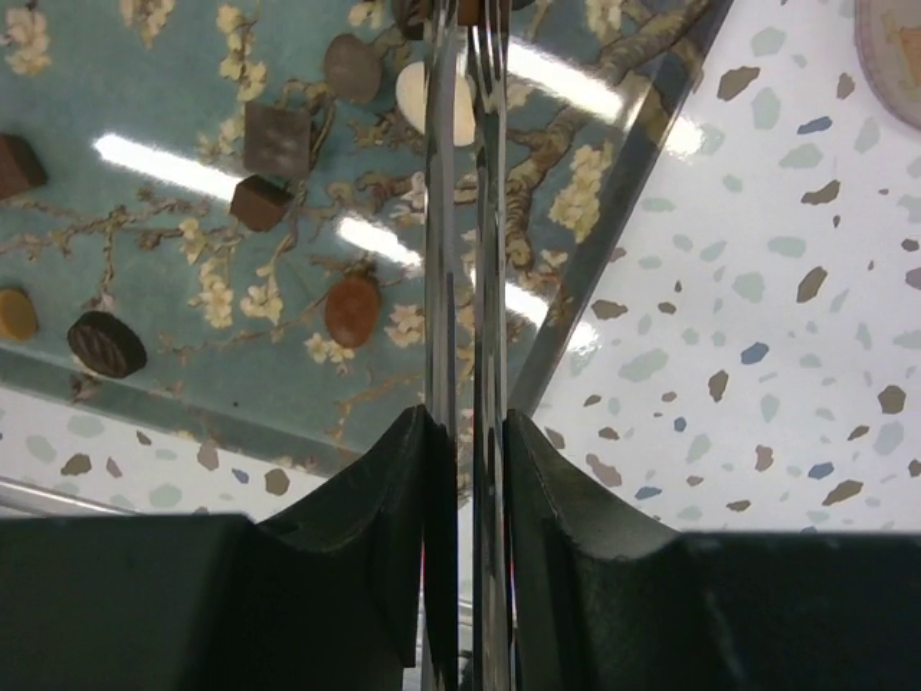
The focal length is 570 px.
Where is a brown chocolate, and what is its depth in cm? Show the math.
Pixel: (261, 205)
Edges: (246, 226), (270, 182)
Size in the image = sqrt((270 - 246)^2 + (226 - 182)^2) = 50 px
Real size: about 2.2 cm
Distance from the camera = focal length * real size / size in the image = 570 * 2.2 / 50 = 25.1 cm
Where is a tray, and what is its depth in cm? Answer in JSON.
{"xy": [125, 92], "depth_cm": 23.8}
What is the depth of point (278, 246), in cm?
26.8
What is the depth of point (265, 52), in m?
0.235
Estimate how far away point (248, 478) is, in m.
0.326
